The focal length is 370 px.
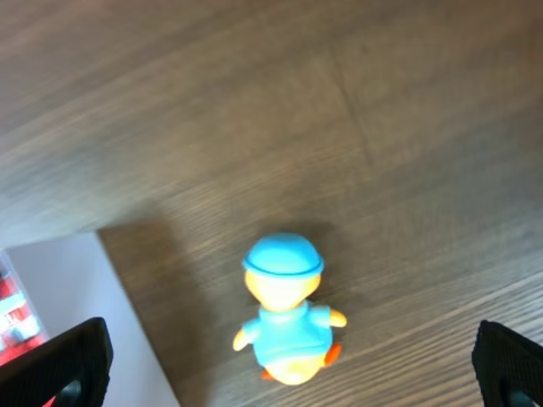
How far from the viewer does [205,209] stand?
0.286 m

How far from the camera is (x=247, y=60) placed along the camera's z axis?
279 millimetres

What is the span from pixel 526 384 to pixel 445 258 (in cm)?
21.5

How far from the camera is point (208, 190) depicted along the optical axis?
11.24 inches

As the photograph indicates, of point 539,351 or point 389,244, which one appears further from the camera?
point 389,244

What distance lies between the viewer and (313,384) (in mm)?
284

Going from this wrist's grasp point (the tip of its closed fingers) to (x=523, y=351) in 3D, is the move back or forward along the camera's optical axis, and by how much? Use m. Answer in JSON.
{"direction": "back", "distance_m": 0.022}

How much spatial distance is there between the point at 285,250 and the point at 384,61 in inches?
6.27

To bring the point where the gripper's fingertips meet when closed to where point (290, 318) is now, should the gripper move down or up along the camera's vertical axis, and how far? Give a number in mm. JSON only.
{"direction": "down", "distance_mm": 43}

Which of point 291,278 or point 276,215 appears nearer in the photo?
point 291,278

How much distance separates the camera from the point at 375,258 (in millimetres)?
276

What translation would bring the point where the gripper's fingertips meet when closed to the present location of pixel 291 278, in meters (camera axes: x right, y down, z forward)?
(0.007, 0.014, 0.143)

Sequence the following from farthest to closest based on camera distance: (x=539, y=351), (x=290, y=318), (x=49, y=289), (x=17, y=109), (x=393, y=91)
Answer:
(x=17, y=109) > (x=393, y=91) > (x=290, y=318) > (x=49, y=289) > (x=539, y=351)

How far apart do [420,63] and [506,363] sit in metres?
0.243

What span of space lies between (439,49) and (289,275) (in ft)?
0.658

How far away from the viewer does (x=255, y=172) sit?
28.2 centimetres

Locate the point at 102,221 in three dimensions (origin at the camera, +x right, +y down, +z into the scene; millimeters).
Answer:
(-131, 14, 294)

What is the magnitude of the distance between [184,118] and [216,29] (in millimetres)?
71

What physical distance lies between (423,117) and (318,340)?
0.590 feet

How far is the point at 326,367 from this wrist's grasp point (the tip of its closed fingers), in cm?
21.3

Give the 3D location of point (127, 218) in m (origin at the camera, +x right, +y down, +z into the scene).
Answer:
(-0.111, 0.012, 0.292)

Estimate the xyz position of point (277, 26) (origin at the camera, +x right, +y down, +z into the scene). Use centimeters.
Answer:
(0.5, -13.4, 27.6)

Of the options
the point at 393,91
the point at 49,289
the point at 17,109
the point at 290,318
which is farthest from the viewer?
the point at 17,109

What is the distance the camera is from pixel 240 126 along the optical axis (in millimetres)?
281

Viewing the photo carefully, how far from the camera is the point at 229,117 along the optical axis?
282 mm

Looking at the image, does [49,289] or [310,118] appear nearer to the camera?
[49,289]

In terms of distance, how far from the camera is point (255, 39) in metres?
0.278
